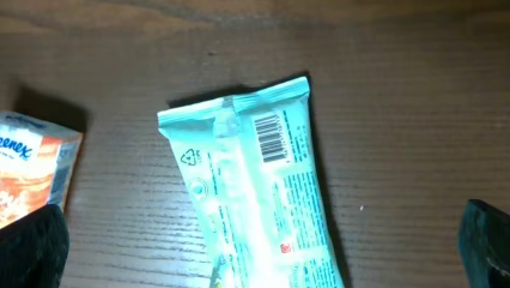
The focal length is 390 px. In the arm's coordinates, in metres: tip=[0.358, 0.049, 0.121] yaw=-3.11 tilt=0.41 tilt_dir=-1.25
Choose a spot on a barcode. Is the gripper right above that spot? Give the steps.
Barcode: pixel (268, 127)
Going straight down, the gripper lands at: (283, 155)
Error right in the image ≈ -0.008 m
Error up in the image ≈ 0.013 m
Image right, in the arm's axes = (cos(yaw), sin(yaw)) = (cos(-3.11), sin(-3.11)) = (-1.000, -0.032)
Image up, in the arm's axes = (-sin(yaw), cos(yaw)) = (0.032, -1.000)
Move = error right × image right + error up × image up = -0.008 × (-1.000, -0.032) + 0.013 × (0.032, -1.000) = (0.008, -0.013) m
Goal = tip + move = (0.358, 0.049) + (0.008, -0.013) = (0.366, 0.036) m
Length of the move = √(0.008² + (-0.013)²) = 0.015 m
Lined up (within 0.02 m)? 0.015 < 0.02, so yes
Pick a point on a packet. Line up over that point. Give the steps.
Packet: pixel (24, 149)
Going straight down, the gripper lands at: (283, 155)
Error right in the image ≈ -0.141 m
Error up in the image ≈ 0.000 m
Image right, in the arm's axes = (cos(yaw), sin(yaw)) = (cos(-3.11), sin(-3.11)) = (-1.000, -0.032)
Image up, in the arm's axes = (-sin(yaw), cos(yaw)) = (0.032, -1.000)
Move = error right × image right + error up × image up = -0.141 × (-1.000, -0.032) + 0.000 × (0.032, -1.000) = (0.141, 0.005) m
Goal = tip + move = (0.358, 0.049) + (0.141, 0.005) = (0.499, 0.054) m
Length of the move = √(0.141² + 0.005²) = 0.141 m
Already lined up (within 0.02 m)? 0.141 ≥ 0.02, so no
